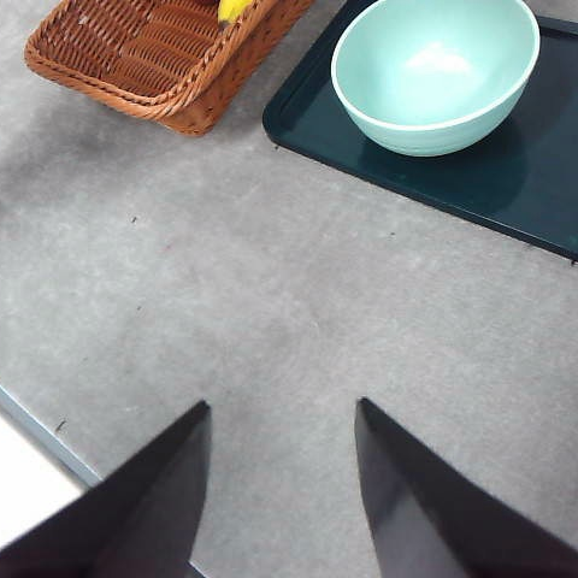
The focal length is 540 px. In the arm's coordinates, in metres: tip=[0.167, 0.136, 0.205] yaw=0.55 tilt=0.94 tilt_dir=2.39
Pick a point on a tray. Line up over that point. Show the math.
Tray: at (560, 167)
Spot straight below the gripper: (401, 520)
Gap right in the picture: about 0.115 m
Gap up in the picture: about 0.192 m
Picture right, in the arm's axes = (cos(yaw), sin(yaw)) = (cos(0.55), sin(0.55)) = (0.853, 0.523)
Picture up, in the arm's axes = (-sin(yaw), cos(yaw)) = (-0.523, 0.853)
Move = gap right * picture right + gap up * picture up = 0.115 * (0.853, 0.523) + 0.192 * (-0.523, 0.853) = (-0.002, 0.224) m
New position = tip + move = (0.167, 0.136) + (-0.002, 0.224) = (0.165, 0.360) m
Length of the move = sqrt((-0.002)^2 + 0.224^2) = 0.224 m
Lined up to begin with (within 0.02 m)? 0.224 >= 0.02, so no
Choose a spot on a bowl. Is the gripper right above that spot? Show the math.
Bowl: at (434, 77)
Spot straight below the gripper: (401, 520)
Gap right in the picture: about 0.053 m
Gap up in the picture: about 0.278 m
Picture right, in the arm's axes = (cos(yaw), sin(yaw)) = (cos(0.55), sin(0.55)) = (0.853, 0.523)
Picture up, in the arm's axes = (-sin(yaw), cos(yaw)) = (-0.523, 0.853)
Move = gap right * picture right + gap up * picture up = 0.053 * (0.853, 0.523) + 0.278 * (-0.523, 0.853) = (-0.100, 0.265) m
New position = tip + move = (0.167, 0.136) + (-0.100, 0.265) = (0.067, 0.401) m
Length of the move = sqrt((-0.100)^2 + 0.265^2) = 0.283 m
Lined up (within 0.02 m)? 0.283 >= 0.02, so no
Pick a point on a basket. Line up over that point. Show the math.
Basket: at (163, 54)
Spot straight below the gripper: (401, 520)
Gap right in the picture: about -0.165 m
Gap up in the picture: about 0.381 m
Picture right, in the arm's axes = (cos(yaw), sin(yaw)) = (cos(0.55), sin(0.55)) = (0.853, 0.523)
Picture up, in the arm's axes = (-sin(yaw), cos(yaw)) = (-0.523, 0.853)
Move = gap right * picture right + gap up * picture up = -0.165 * (0.853, 0.523) + 0.381 * (-0.523, 0.853) = (-0.340, 0.239) m
New position = tip + move = (0.167, 0.136) + (-0.340, 0.239) = (-0.173, 0.375) m
Length of the move = sqrt((-0.340)^2 + 0.239^2) = 0.416 m
Lined up to begin with (within 0.02 m)? 0.416 >= 0.02, so no
